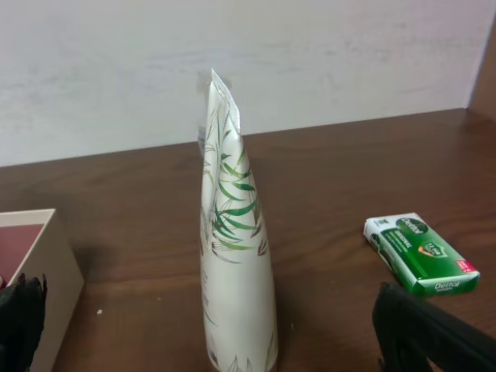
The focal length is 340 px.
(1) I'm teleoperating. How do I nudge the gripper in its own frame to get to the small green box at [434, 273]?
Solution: 18.5 cm to the right, 10.8 cm down, 14.7 cm forward
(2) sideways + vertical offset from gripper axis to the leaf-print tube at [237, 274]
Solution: 1.5 cm to the right, 4.5 cm down
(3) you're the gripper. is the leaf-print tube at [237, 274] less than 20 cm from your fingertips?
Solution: Yes
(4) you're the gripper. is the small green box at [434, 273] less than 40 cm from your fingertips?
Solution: Yes
